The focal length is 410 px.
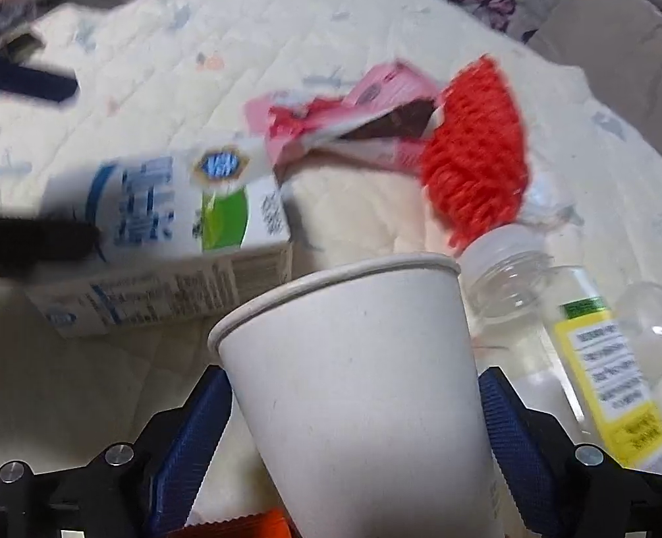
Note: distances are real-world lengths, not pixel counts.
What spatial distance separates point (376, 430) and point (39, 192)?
236 mm

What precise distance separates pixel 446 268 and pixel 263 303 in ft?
0.160

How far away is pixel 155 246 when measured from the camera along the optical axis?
0.435ft

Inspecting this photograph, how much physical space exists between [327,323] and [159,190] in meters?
0.099

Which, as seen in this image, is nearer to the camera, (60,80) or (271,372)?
(271,372)

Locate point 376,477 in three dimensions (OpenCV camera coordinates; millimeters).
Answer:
(9, 45, 79)

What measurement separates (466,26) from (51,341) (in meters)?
0.515

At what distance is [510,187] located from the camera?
16.8 cm

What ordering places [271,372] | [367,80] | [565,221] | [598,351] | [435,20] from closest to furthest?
[271,372], [598,351], [565,221], [367,80], [435,20]

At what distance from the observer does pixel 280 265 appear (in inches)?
5.82

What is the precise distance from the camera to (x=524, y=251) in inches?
5.88

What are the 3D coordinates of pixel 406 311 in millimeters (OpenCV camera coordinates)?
(17, 10, 93)

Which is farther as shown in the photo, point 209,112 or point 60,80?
point 209,112

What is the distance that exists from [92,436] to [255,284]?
92 millimetres

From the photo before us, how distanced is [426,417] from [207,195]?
11.1 cm

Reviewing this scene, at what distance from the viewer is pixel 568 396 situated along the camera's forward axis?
0.365 ft

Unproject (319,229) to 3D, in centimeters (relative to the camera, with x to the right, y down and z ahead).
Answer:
(-0.6, -2.0, 19.9)

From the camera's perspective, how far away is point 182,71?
0.287 meters

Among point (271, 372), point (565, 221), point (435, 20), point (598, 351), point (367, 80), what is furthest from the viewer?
point (435, 20)

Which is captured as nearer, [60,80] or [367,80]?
[60,80]

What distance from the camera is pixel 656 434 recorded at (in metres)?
0.094

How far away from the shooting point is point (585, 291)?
0.129 meters

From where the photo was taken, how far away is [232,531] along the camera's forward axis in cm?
9.9
